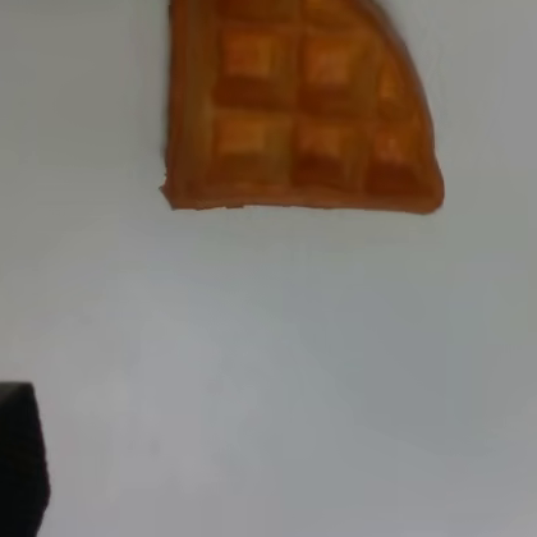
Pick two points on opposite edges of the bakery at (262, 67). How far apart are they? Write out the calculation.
Real span ~ 6.8 cm
Edge pixels: (169, 66), (416, 69)
Span in the image = sqrt((416 - 169)**2 + (69 - 66)**2) = 247 px
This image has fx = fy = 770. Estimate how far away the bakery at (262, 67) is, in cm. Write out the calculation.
Depth = focal length * real span / span in the image = 770 * 6.8 / 247 = 21.2 cm
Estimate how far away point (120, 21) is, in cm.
22.2
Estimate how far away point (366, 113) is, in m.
0.212
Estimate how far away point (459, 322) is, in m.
0.276
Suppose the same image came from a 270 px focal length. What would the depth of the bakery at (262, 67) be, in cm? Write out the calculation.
Depth = focal length * real span / span in the image = 270 * 6.8 / 247 = 7.4 cm
